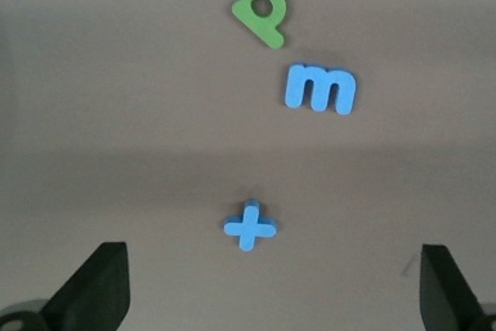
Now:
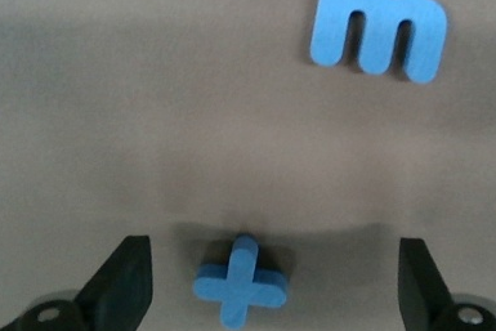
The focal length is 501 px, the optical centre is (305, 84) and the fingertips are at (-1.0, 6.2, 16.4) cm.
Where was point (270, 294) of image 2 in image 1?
[268, 229]
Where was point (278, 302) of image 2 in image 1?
[272, 233]
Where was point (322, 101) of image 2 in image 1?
[292, 125]
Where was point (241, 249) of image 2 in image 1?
[249, 206]
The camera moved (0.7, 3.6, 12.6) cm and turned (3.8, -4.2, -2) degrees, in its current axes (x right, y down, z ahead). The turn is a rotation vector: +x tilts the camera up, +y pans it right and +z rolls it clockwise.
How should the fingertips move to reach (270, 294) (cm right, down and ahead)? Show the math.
In image 1: (268, 229)
Lens distortion: small
Without the rotation = (268, 229) rotated by (-3.8, 4.2, 2) degrees = (299, 264)
Parallax in y = 264 - 294 = -30 px
Pixels from centre = 264 - 84 = 180 px
Depth = (focal length * move down - pixels from centre * move ahead) / parallax = (501 * 3.6 - 180 * 12.6) / (-30) = (1803.6 - 2268) / (-30) = -464.4 / (-30) = 15.5 cm
Right of the camera = (x - centre x) * depth / focal length = (270 - 305) * 15.5 / 501 = -1.1 cm
Down from the camera = (y - centre y) * depth / focal length = (294 - 84) * 15.5 / 501 = 6.5 cm
From the fingertips = (right, down, depth) - fingertips = (-1.1, 6.5, 15.5) - (-1.0, 6.2, 16.4) = (-0.1, 0.3, -0.9) cm
If I closed now, would that point be between the fingertips? yes
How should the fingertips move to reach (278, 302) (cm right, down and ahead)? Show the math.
In image 1: (272, 233)
Lens distortion: small
Without the rotation = (272, 233) rotated by (-3.8, 4.2, 2) degrees = (303, 269)
Parallax in y = 269 - 302 = -33 px
Pixels from centre = 269 - 84 = 185 px
Depth = (focal length * move down - pixels from centre * move ahead) / parallax = (501 * 3.6 - 185 * 12.6) / (-33) = (1803.6 - 2331) / (-33) = -527.4 / (-33) = 16.0 cm
Right of the camera = (x - centre x) * depth / focal length = (278 - 305) * 16.0 / 501 = -0.9 cm
Down from the camera = (y - centre y) * depth / focal length = (302 - 84) * 16.0 / 501 = 7.0 cm
From the fingertips = (right, down, depth) - fingertips = (-0.9, 7.0, 16.0) - (-1.0, 6.2, 16.4) = (0.1, 0.8, -0.4) cm
If I closed now, would that point be between the fingertips? yes
